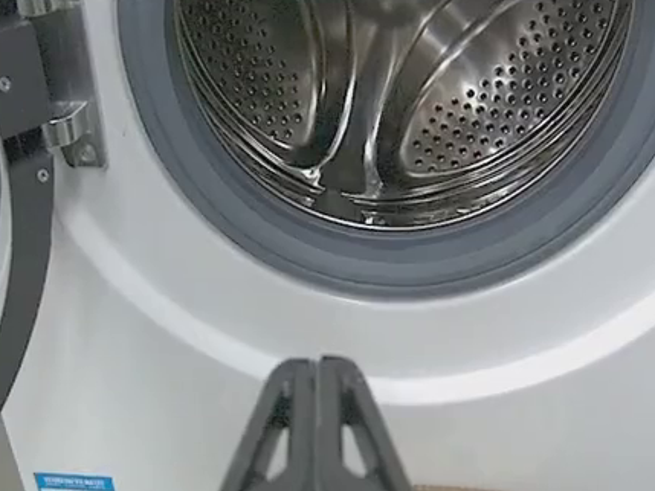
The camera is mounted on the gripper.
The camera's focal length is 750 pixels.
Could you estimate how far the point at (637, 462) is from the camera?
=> 0.546 meters
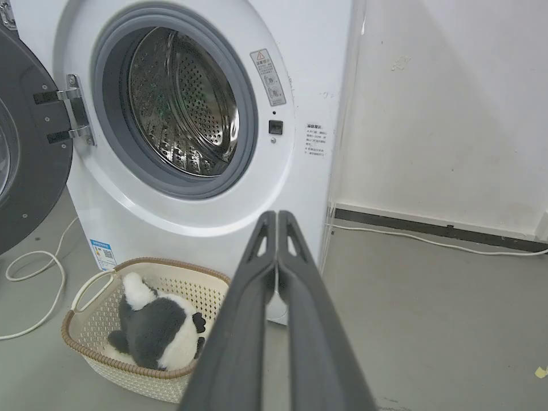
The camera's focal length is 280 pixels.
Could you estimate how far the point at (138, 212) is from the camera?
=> 0.623 meters
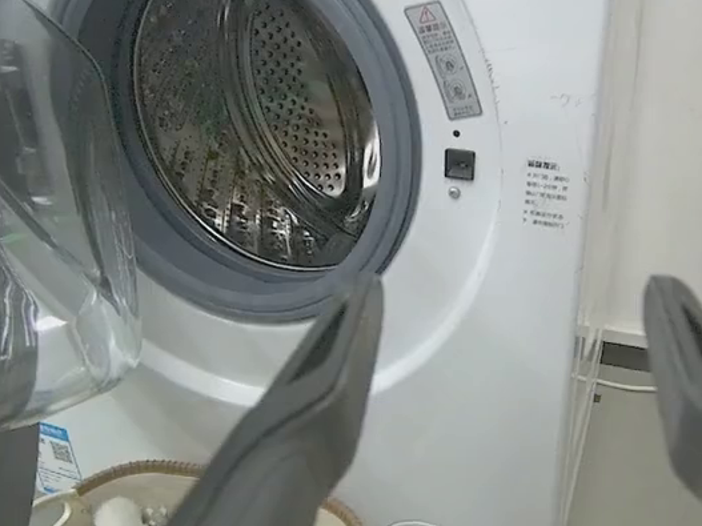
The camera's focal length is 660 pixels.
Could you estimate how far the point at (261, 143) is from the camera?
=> 0.867 meters
